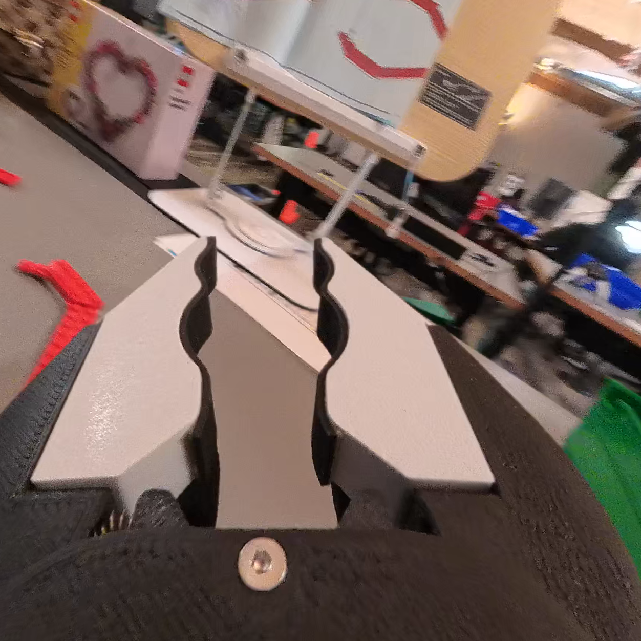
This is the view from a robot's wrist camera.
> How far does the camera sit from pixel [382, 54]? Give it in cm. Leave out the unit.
36.8
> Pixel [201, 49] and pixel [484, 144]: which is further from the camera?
pixel [484, 144]
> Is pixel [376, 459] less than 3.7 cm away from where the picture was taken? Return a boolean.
false
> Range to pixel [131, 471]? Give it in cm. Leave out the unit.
6.4
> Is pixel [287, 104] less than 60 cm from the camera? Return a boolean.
true
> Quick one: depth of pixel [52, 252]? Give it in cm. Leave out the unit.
26.2
